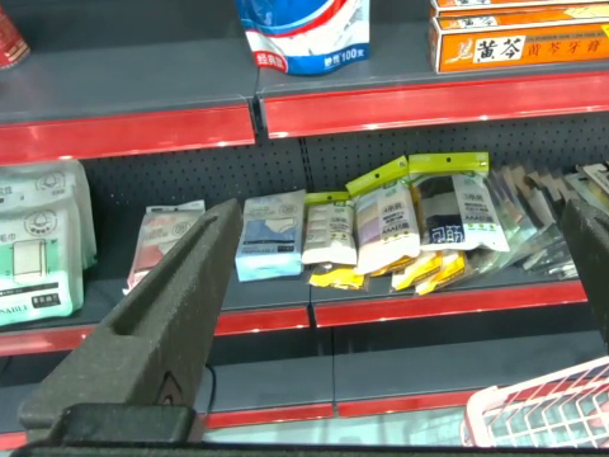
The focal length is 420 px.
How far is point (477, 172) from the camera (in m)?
0.77
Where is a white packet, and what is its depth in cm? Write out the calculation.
Location: (23, 284)
Edge pixels: (15, 194), (25, 321)
Apparent size = √((25 - 15)² + (321 - 194)²) = 127 px
Real size ≈ 23.5 cm
Distance from the camera = focal length × real size / apparent size = 420 × 23.5 / 127 = 77.7 cm
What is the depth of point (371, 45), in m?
0.46
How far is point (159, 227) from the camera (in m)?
0.81
